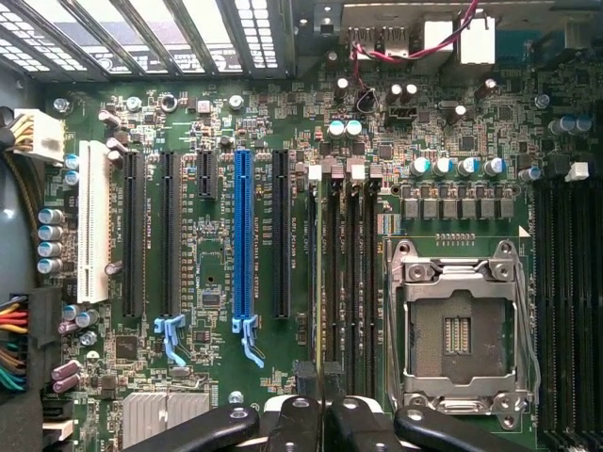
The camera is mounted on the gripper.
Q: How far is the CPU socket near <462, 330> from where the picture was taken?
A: 0.202 meters.
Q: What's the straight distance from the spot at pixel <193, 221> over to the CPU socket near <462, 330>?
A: 0.160 meters.
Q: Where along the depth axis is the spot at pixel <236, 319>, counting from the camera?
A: 0.196 meters.
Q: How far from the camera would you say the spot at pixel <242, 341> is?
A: 0.193 meters.
